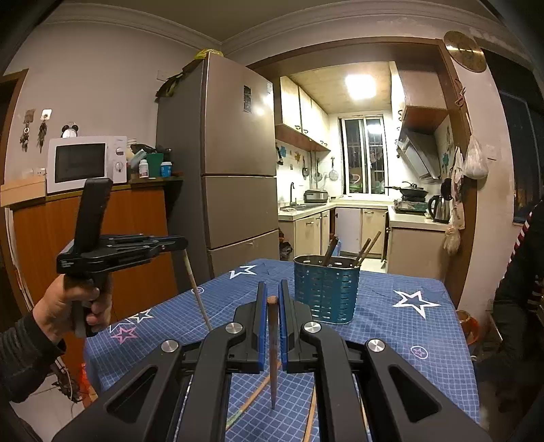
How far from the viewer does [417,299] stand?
459 millimetres

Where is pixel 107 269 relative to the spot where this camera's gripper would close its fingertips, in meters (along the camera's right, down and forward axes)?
(-0.171, 0.003, 0.037)

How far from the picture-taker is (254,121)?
1091mm

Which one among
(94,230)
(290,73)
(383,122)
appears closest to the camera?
(94,230)

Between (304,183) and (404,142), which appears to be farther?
(304,183)

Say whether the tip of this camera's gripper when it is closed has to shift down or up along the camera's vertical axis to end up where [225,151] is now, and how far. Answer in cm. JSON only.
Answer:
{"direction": "up", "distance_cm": 43.1}

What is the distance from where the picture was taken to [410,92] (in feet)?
3.387

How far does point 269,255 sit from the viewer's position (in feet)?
4.335

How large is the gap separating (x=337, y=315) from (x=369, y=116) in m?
3.465

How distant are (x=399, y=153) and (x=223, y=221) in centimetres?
299.2

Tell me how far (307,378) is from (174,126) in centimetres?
129.0

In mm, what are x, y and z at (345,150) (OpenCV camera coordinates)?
(1259, -1372, 3207)

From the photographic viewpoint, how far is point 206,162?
2.888ft

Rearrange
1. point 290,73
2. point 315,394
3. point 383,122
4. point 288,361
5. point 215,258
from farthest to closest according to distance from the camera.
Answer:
point 383,122 > point 290,73 > point 215,258 > point 315,394 > point 288,361

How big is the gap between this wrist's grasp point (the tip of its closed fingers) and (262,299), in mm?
27

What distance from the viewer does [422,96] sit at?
0.990 meters

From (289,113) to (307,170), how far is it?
142.3cm

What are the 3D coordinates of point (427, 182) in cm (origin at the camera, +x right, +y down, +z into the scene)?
(172.7, -54.0, 178.5)

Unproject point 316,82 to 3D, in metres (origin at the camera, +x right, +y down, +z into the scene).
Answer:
(0.546, -1.787, 1.992)

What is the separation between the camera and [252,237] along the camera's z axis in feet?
3.865

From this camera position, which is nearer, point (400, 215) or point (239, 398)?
point (239, 398)

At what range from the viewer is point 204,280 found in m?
1.040

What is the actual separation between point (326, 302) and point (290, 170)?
102.43 inches

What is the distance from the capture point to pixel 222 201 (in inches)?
38.61

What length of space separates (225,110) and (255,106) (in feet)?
0.805

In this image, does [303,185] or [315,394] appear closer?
[315,394]

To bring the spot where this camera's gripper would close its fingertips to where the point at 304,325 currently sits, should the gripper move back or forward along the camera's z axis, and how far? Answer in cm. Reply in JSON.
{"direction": "back", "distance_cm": 4.9}
